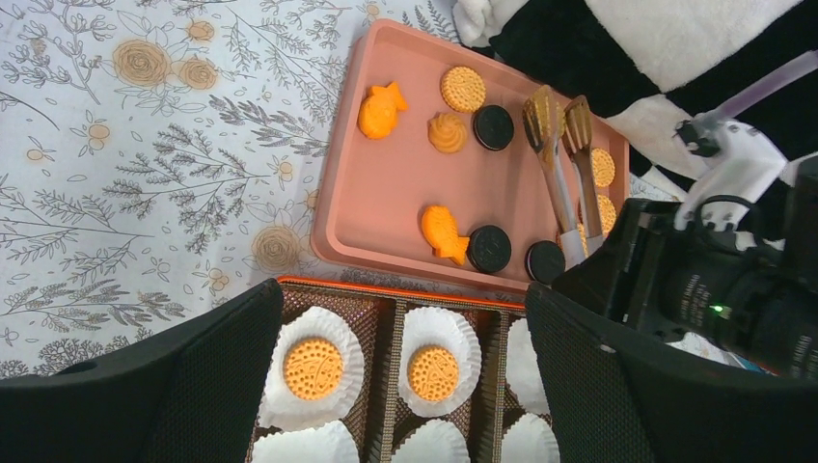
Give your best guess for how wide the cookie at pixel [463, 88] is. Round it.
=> about 5 cm
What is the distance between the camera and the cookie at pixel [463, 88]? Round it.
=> about 42 cm
